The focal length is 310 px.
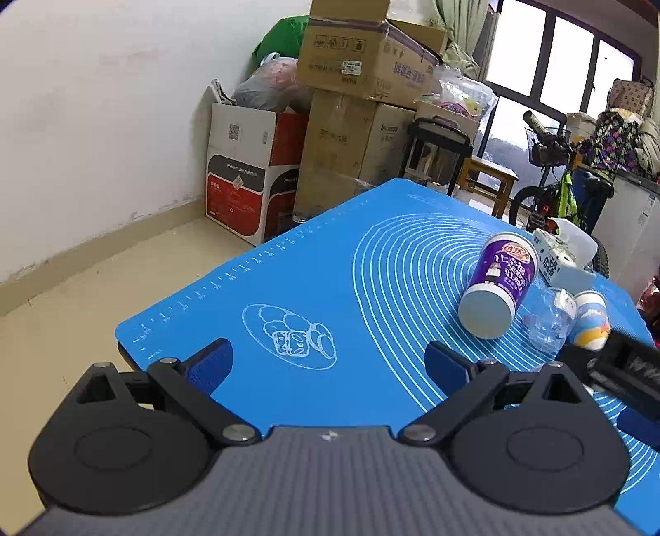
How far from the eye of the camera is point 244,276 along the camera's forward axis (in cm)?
27.4

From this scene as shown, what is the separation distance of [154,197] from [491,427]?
1.214m

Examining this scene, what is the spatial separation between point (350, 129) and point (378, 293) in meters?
0.686

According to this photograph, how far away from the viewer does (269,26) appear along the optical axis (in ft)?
3.151

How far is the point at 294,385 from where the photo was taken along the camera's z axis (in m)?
0.191

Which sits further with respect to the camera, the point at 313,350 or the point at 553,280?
the point at 553,280

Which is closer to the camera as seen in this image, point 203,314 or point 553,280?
point 203,314

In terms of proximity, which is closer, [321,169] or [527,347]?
[527,347]

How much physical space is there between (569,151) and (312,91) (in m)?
1.196

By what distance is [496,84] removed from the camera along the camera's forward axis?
2.209m

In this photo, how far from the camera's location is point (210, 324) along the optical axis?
217 mm

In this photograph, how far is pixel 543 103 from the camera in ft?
6.728

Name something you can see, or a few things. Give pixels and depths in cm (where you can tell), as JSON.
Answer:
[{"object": "blue mat", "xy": [297, 280], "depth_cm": 28.6}, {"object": "orange-and-blue cup", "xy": [592, 324], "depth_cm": 23.9}, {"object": "purple cup", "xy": [499, 285], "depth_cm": 24.7}, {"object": "clear plastic cup", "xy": [549, 320]}]

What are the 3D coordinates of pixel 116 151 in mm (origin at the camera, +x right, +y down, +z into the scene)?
(-698, -384, 769)

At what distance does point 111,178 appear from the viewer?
2.642 feet

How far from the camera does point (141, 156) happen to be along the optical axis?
0.867m

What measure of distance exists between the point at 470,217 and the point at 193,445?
0.615 m

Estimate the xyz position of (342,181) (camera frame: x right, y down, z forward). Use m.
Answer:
(0.034, -0.266, 0.913)
